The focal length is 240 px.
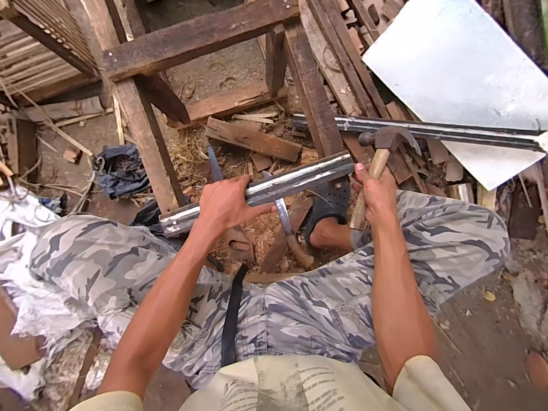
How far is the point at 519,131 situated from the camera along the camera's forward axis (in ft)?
2.17

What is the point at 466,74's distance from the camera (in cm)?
69.9

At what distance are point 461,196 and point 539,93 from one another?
33.5cm

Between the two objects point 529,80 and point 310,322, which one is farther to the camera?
point 529,80

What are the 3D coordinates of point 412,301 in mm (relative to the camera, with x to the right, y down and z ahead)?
(217, 150, 370)

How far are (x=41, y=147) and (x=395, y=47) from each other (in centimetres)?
123.2

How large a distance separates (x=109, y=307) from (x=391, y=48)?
0.97 m

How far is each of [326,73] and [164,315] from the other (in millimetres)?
828

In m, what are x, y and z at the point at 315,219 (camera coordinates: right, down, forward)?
(0.138, 0.046, 0.779)

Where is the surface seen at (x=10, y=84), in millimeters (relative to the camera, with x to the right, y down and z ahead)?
(-816, -375, 732)

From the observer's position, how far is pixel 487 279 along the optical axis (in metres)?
0.89

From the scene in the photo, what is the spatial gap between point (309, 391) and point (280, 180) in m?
0.35

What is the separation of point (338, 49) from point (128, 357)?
36.85 inches

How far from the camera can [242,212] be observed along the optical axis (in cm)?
45.8

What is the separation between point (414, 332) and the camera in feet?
1.17

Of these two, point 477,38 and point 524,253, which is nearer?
point 477,38

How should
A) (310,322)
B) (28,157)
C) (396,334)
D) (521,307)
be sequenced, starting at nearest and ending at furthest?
(396,334) → (310,322) → (28,157) → (521,307)

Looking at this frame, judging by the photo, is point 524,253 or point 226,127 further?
point 524,253

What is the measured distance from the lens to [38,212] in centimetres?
75.1

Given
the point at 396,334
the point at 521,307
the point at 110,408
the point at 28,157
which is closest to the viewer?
the point at 110,408

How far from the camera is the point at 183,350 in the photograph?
44.3 centimetres

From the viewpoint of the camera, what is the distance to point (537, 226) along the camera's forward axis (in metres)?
0.80

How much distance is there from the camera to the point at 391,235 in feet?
1.33
